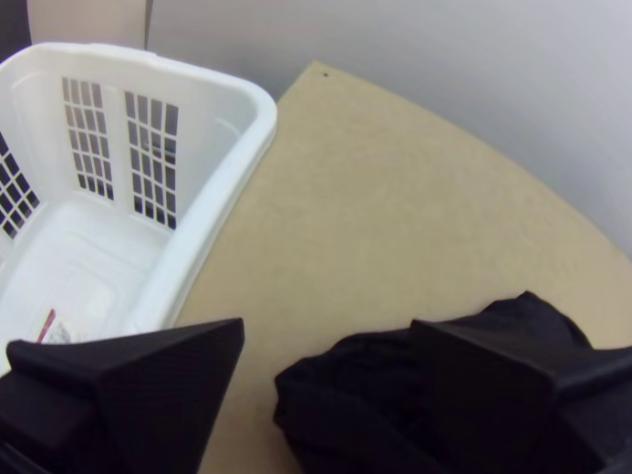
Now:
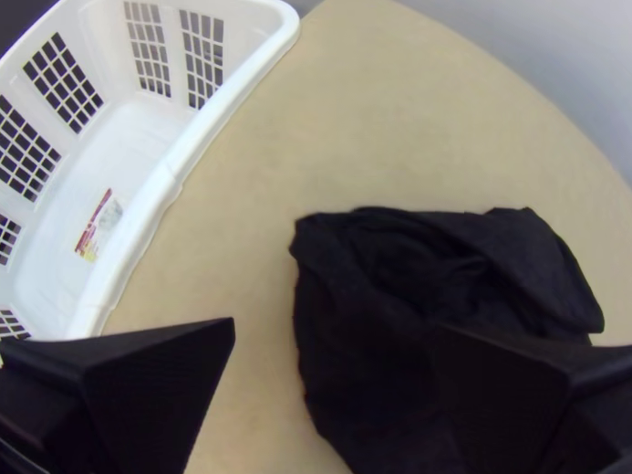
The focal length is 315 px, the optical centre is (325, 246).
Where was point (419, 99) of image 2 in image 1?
[420, 198]
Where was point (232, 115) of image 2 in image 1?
[213, 243]
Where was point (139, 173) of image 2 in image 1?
[85, 292]
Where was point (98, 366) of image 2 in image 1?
on the gripper
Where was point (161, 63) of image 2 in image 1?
[102, 158]
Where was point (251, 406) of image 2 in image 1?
out of view
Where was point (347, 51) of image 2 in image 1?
[333, 146]
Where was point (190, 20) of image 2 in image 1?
[137, 106]
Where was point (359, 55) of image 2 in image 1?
[348, 150]
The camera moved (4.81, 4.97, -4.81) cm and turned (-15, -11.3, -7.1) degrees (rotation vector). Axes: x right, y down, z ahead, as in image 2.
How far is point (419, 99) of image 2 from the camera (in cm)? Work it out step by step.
Match in image 1: (420, 198)
Lens distortion: too large to triangulate
Depth by eye ≈ 26.9 cm
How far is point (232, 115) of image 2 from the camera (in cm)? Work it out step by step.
Match in image 1: (213, 243)
Lens distortion: too large to triangulate
Depth by eye ≈ 23.1 cm
